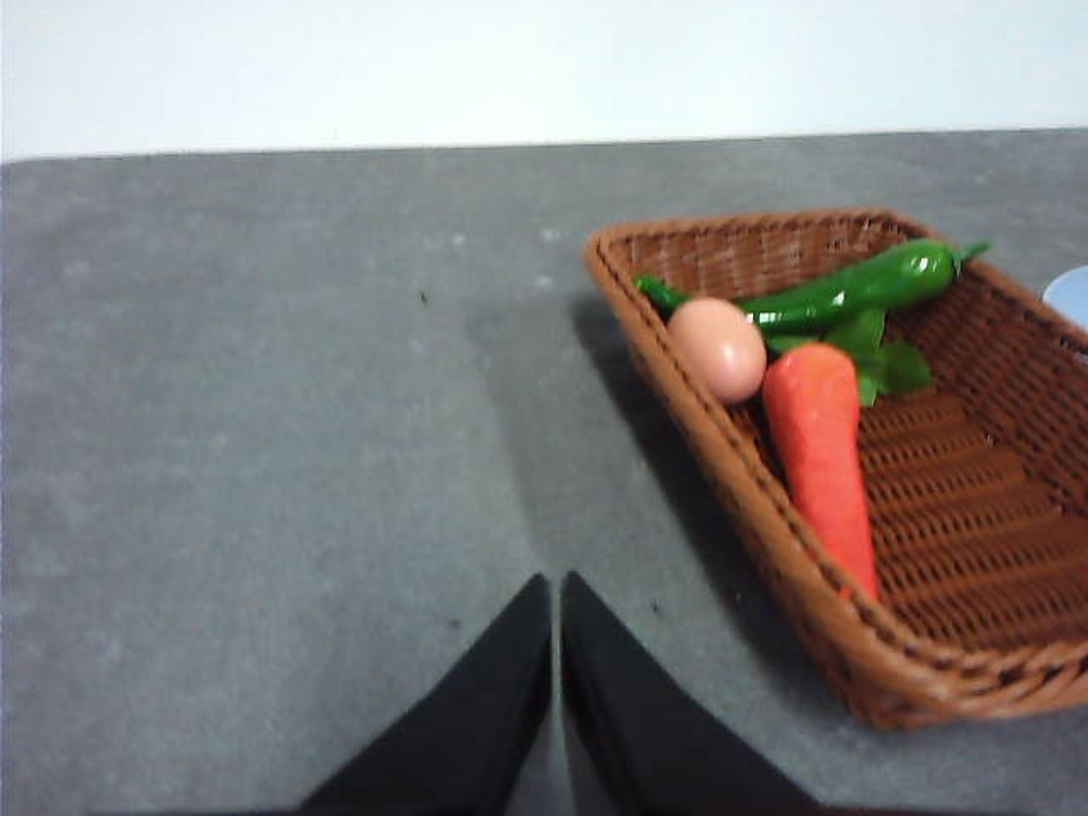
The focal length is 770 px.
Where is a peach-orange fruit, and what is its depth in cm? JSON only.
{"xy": [714, 349], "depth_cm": 35.3}
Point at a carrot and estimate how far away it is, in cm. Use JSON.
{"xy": [825, 456], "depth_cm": 30.1}
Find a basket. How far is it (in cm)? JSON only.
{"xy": [748, 493], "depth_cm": 25.1}
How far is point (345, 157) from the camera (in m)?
0.69
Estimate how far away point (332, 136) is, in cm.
70.2
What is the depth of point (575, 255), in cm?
54.3
